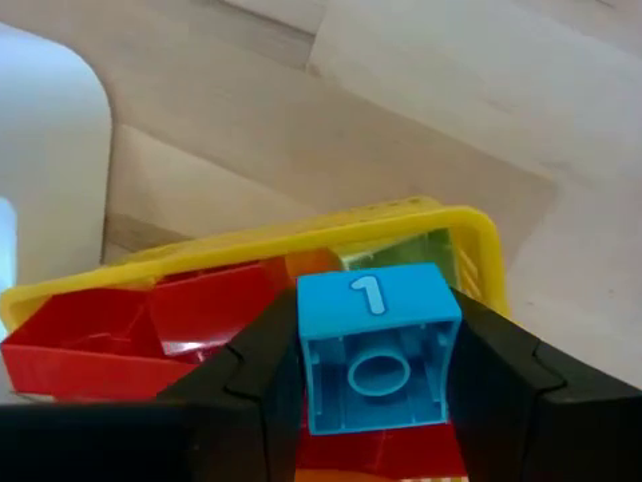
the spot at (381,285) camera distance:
93 mm
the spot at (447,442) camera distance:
113 mm
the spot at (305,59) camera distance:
148 mm
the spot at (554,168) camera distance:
144 mm
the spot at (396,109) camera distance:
148 mm
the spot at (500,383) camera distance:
68 mm
